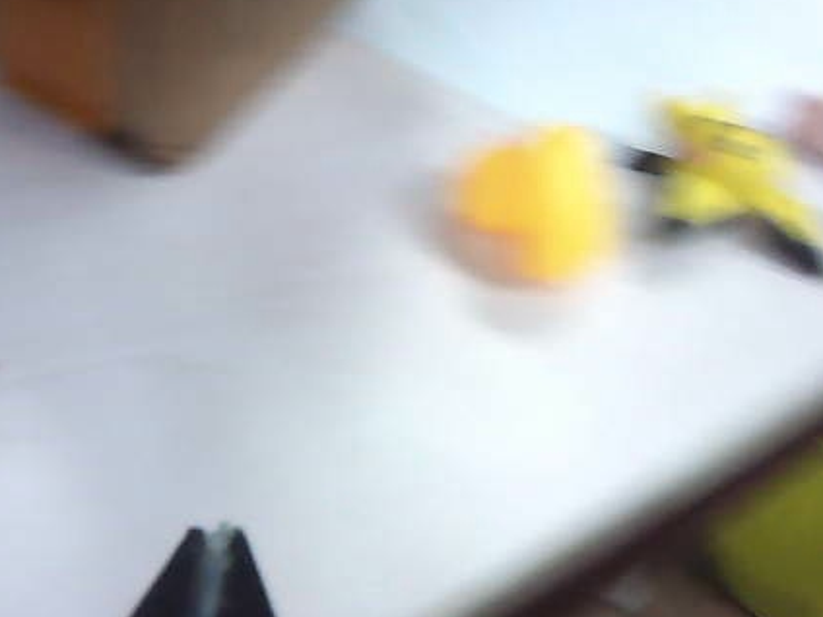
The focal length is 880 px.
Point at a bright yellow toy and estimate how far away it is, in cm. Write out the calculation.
Position in the image: (542, 189)
Edges: (514, 142), (568, 277)
Size in pixels = √((568 - 514)² + (277 - 142)²) = 145 px
Real size ≈ 4.3 cm
Distance from the camera = focal length × real size / size in pixels = 880 × 4.3 / 145 = 26.1 cm
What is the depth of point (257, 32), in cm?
28.0
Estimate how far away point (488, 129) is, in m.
0.326
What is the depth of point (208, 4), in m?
0.241
